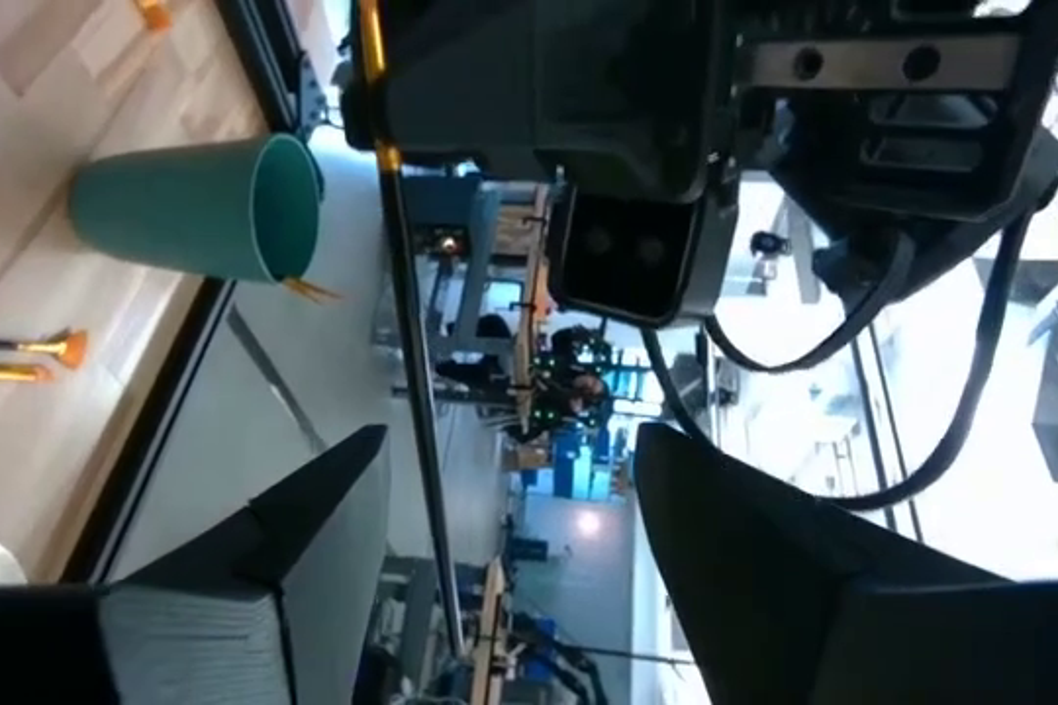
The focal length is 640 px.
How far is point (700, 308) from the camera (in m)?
0.197
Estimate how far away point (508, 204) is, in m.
4.166
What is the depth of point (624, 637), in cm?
423.1
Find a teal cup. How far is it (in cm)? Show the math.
Pixel: (206, 196)
Edges: (67, 208), (320, 208)
Size in pixels = 320 - 67 = 253 px
True size ≈ 14.1 cm
Distance = focal length · true size / size in pixels = 640 · 14.1 / 253 = 35.7 cm
